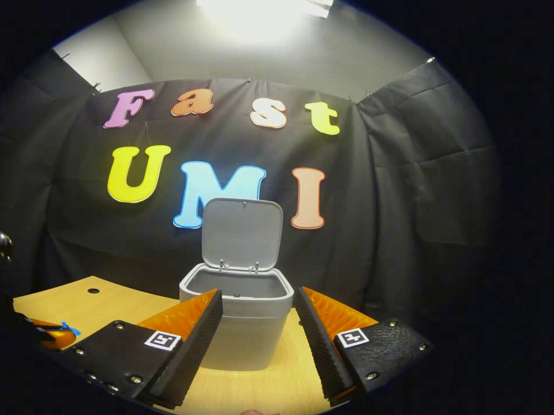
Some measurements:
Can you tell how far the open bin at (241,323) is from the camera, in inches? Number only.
9.1
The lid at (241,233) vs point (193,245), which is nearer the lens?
lid at (241,233)
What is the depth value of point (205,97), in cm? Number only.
71.5
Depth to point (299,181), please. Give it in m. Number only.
0.770
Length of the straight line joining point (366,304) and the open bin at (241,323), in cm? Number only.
84.7
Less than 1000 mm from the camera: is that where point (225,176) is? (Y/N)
Y
